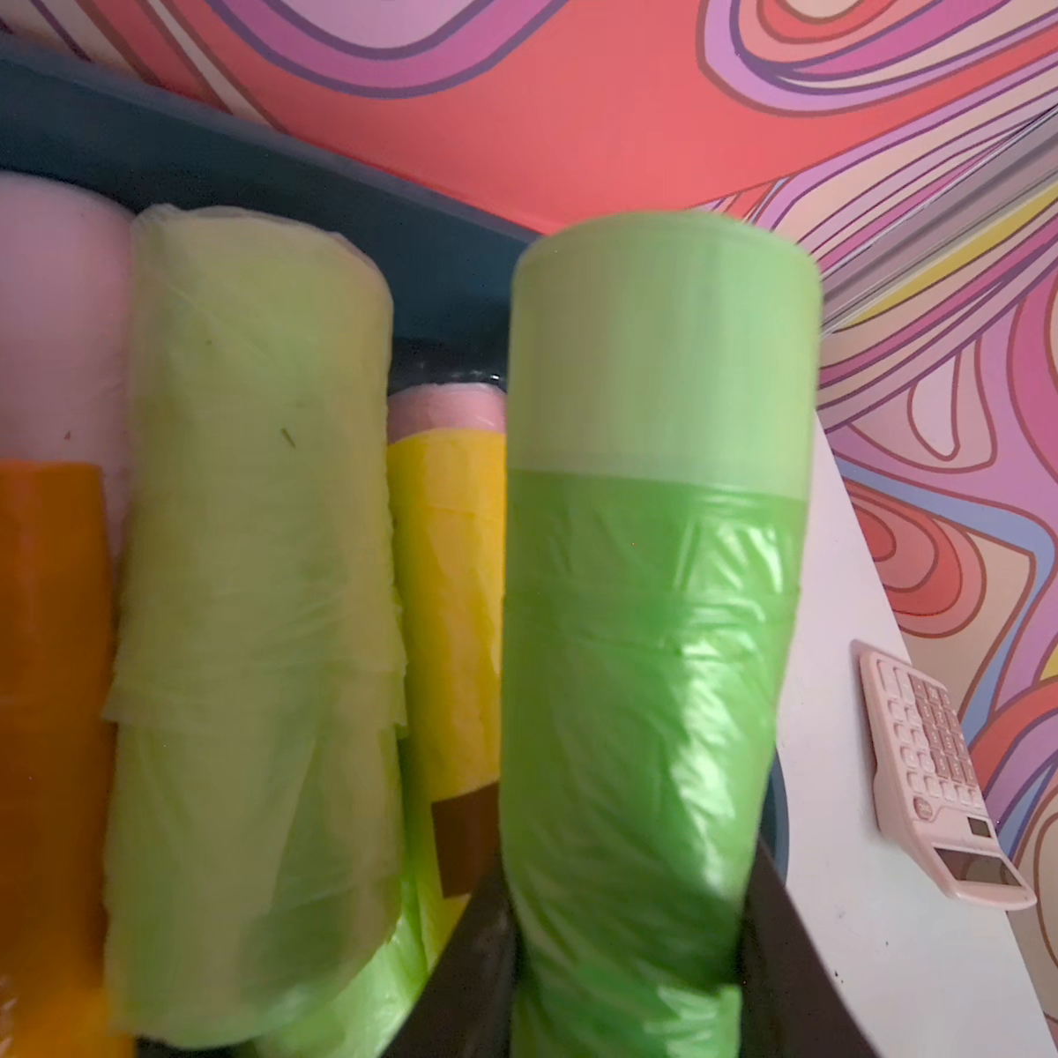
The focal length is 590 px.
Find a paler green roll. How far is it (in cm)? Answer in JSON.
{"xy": [662, 376], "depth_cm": 6.5}
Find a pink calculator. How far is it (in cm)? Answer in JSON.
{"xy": [933, 813], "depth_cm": 37.0}
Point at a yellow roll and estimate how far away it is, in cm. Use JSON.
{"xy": [444, 465], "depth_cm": 15.1}
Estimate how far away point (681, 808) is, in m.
0.067
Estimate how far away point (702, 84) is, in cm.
29.6
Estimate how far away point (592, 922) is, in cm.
6.8
